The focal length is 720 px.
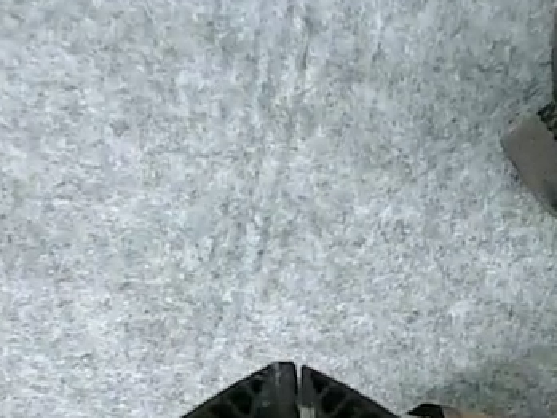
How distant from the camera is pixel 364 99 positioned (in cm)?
18.5

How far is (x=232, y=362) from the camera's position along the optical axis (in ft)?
0.707

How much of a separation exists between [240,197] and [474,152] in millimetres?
63

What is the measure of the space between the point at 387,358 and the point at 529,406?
0.047 meters

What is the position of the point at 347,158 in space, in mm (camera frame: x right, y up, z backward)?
(18, 13, -190)

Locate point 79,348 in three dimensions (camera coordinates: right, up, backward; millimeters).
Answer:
(-59, -41, -217)

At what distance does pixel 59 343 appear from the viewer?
8.54 inches

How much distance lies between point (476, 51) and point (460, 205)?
0.040 meters

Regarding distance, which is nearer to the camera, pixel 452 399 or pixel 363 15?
pixel 363 15

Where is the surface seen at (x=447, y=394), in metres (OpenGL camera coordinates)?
(0.051, -0.056, -0.213)

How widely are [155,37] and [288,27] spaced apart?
0.032 metres

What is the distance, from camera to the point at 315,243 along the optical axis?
20.0 cm

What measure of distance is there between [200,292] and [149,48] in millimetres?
68

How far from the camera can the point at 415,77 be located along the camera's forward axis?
0.182 m

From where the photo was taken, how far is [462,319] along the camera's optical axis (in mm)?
204

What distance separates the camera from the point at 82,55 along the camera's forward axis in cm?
18.6

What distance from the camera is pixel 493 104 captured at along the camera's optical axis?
0.599ft

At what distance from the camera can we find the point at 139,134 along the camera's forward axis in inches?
7.55

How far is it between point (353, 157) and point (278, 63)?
30mm

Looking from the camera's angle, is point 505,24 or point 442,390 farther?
point 442,390
